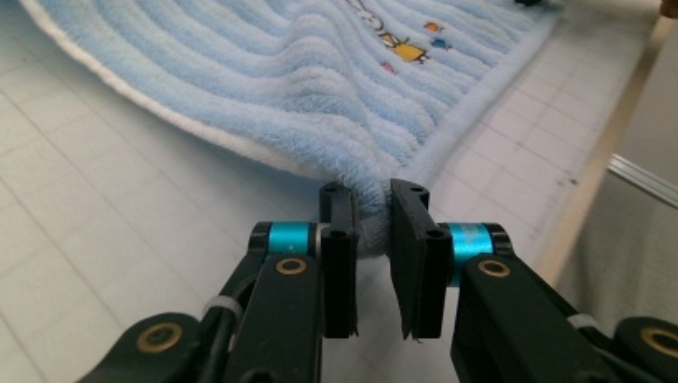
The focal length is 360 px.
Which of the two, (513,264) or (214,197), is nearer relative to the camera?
(513,264)

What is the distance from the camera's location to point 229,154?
0.447ft

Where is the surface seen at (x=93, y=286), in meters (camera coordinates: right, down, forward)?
(-0.075, 0.029, 0.108)

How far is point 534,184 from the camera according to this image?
0.153 meters

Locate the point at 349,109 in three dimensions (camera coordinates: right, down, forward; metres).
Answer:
(0.004, -0.031, 0.135)

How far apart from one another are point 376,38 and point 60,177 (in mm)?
161

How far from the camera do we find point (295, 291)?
0.203 ft

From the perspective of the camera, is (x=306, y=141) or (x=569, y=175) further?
(x=569, y=175)

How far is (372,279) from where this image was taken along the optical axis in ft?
0.342

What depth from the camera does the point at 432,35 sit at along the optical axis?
0.687 ft

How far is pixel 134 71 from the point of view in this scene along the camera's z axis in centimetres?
16.1

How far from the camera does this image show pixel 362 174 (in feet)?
0.349

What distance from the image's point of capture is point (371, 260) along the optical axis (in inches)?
4.22

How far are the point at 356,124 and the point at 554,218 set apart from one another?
0.088m

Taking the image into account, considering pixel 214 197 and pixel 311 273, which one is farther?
pixel 214 197

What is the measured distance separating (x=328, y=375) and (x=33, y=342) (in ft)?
0.268

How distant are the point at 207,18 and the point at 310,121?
4.06 inches
